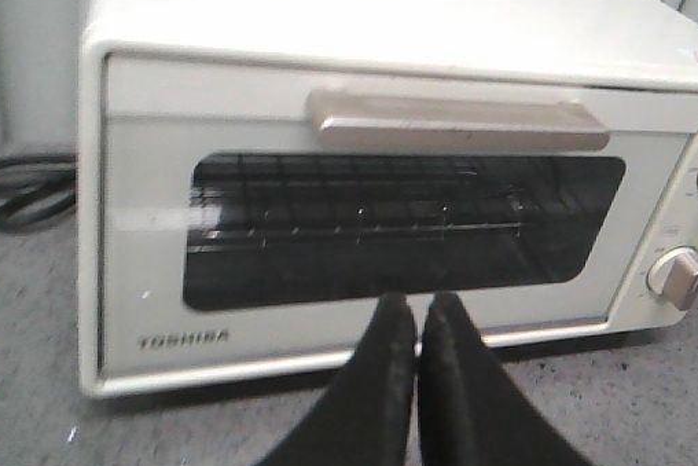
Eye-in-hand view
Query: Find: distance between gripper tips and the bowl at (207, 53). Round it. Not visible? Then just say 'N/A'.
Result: N/A
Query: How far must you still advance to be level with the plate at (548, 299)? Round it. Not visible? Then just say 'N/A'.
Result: N/A
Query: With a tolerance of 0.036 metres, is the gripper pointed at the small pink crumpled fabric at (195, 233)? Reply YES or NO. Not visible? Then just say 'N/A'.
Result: N/A
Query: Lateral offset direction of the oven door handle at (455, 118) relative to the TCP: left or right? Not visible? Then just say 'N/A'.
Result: right
